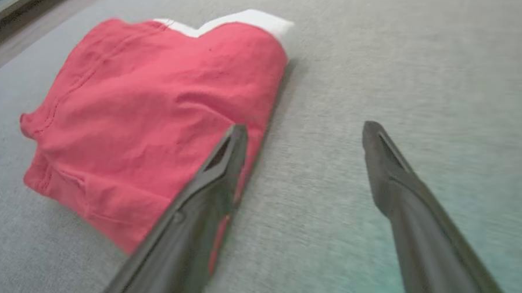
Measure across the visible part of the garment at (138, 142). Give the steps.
Physical span: about 15.5 cm
Edge pixels: (86, 220), (222, 18)
Span in the image = sqrt((222 - 86)^2 + (220 - 18)^2) = 244 px
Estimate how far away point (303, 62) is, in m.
0.222
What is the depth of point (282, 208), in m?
0.153
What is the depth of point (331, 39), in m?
0.234
